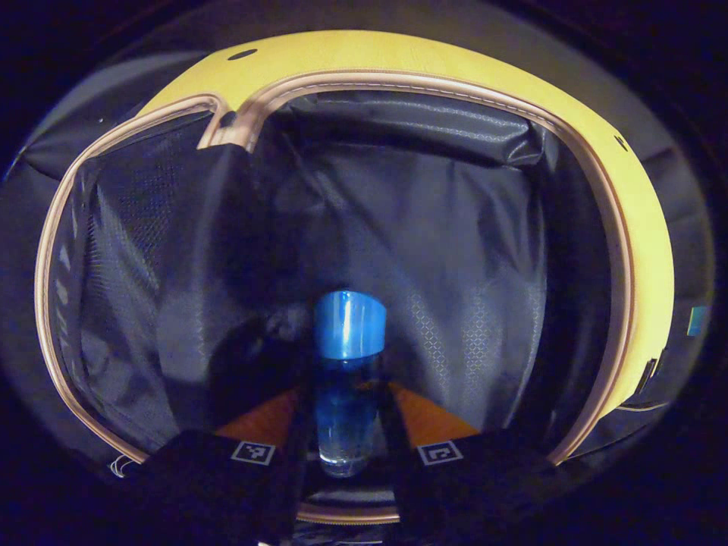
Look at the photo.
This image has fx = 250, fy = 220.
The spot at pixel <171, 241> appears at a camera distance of 9.0 cm.
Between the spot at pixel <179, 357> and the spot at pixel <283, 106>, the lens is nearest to the spot at pixel <179, 357>.
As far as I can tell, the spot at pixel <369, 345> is 12.2 cm from the camera.
